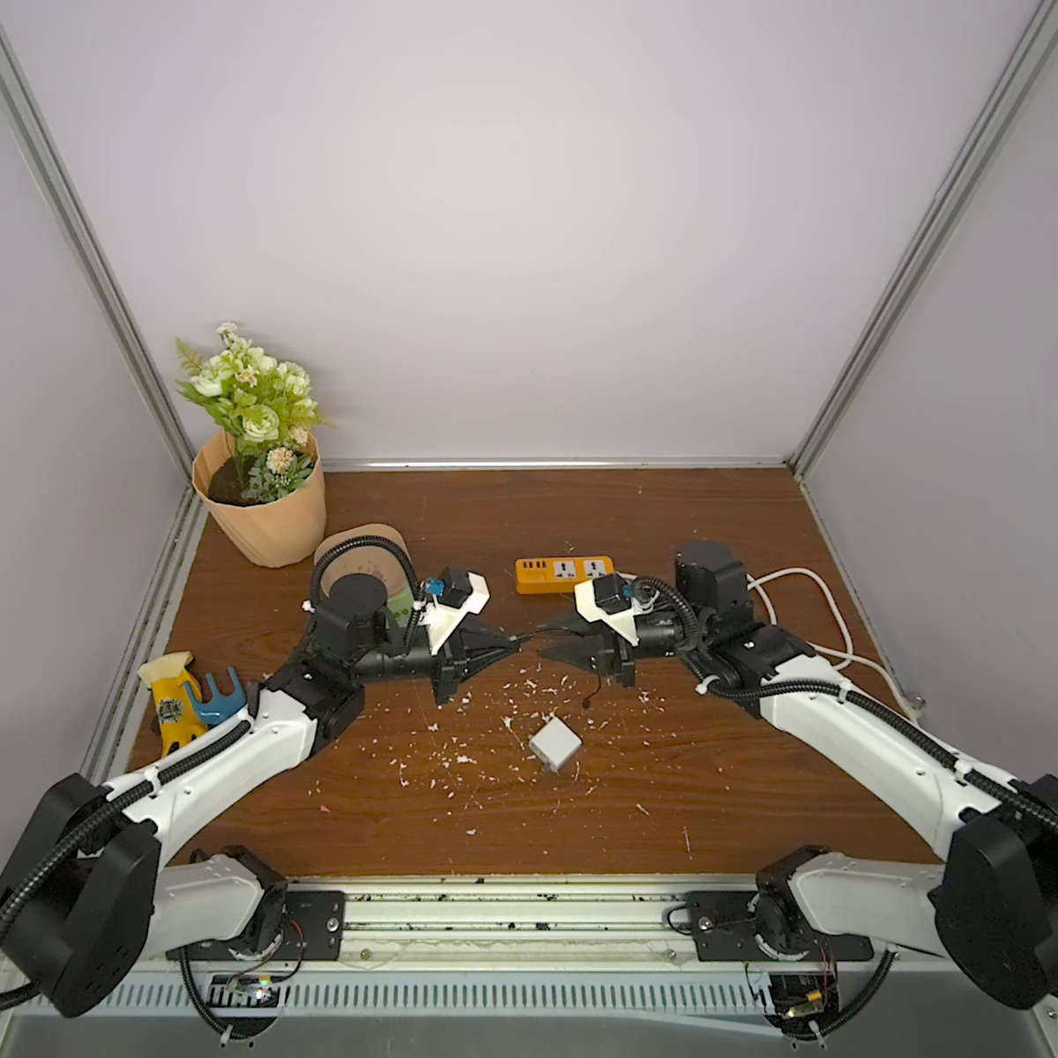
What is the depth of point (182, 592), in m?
1.069
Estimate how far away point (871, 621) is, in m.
1.068
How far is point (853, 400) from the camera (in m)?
1.101
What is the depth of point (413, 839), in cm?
81.7
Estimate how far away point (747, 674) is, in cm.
58.7
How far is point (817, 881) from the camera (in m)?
0.612
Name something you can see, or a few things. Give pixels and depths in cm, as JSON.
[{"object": "white USB charger adapter", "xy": [555, 744], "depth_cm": 86.6}, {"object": "artificial green white flowers", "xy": [267, 410], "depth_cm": 92.7}, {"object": "peach flower pot", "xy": [288, 532], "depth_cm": 98.8}]
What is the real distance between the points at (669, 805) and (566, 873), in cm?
16.3
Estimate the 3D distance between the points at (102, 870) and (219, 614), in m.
0.652
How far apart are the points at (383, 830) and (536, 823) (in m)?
0.198
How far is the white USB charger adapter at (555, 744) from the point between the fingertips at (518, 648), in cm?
22.2
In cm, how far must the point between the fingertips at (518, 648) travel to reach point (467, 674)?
6.5
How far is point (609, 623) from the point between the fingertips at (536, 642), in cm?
10.7
